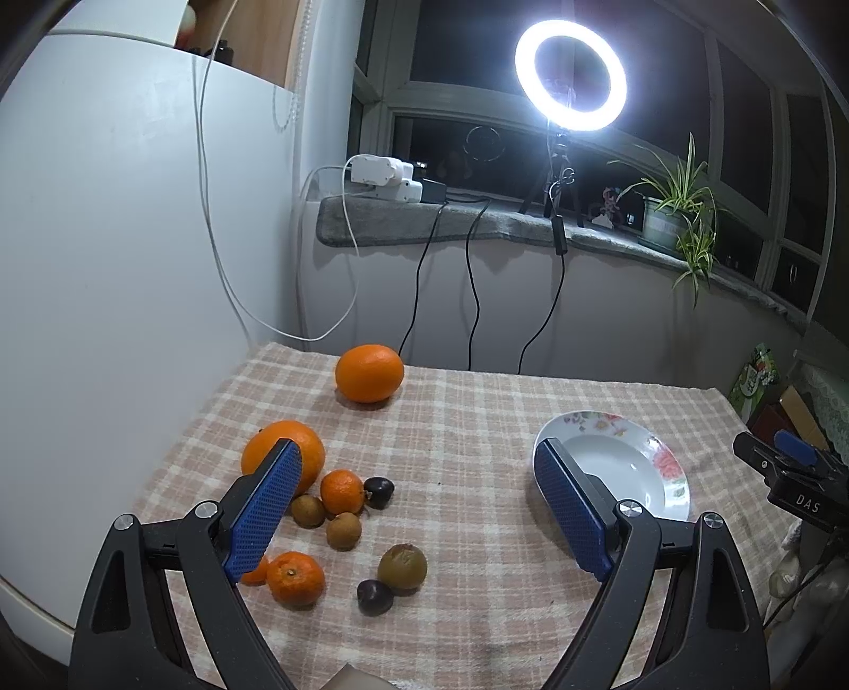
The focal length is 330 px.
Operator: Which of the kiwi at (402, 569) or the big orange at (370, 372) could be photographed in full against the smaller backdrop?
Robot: The kiwi.
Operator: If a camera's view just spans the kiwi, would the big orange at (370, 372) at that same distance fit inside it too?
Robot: No.
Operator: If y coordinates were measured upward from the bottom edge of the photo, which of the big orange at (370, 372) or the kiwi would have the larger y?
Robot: The big orange.
